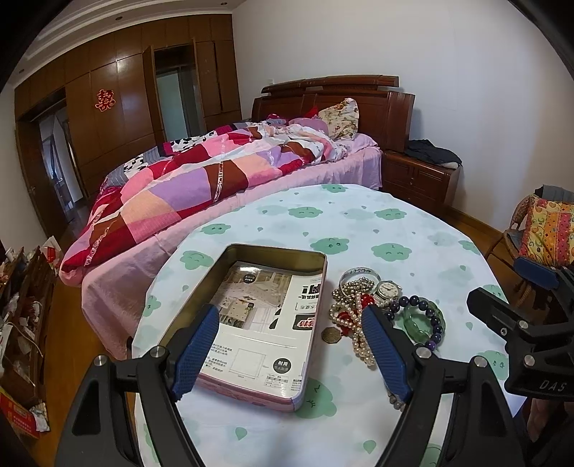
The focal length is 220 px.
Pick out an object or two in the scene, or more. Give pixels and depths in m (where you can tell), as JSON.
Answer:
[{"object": "patchwork quilt", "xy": [186, 190], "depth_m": 0.812}, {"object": "open pink tin box", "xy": [308, 366]}, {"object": "gold coin", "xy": [330, 335], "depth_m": 0.243}]

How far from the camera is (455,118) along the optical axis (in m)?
1.06

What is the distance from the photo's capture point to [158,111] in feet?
6.74

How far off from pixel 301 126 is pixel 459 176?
4.168ft

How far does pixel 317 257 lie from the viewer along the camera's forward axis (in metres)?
0.30

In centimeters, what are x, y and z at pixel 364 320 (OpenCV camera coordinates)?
(4.0, 3.9, 11.0)

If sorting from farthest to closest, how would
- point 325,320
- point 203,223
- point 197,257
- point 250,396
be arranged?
1. point 203,223
2. point 197,257
3. point 325,320
4. point 250,396

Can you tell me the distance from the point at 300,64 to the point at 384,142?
143.1 cm

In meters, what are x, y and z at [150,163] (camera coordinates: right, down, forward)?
(-1.111, -0.669, 1.425)

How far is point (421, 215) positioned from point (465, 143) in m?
1.40

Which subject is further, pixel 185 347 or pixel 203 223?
pixel 203 223

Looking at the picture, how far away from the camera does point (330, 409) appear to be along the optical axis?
168 millimetres

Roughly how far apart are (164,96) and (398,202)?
4070 mm

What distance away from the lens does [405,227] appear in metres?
0.39

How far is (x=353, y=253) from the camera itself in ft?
1.17

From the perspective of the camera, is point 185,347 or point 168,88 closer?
point 185,347

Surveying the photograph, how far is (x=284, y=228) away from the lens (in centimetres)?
42.9

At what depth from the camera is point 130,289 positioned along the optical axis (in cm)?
67.2
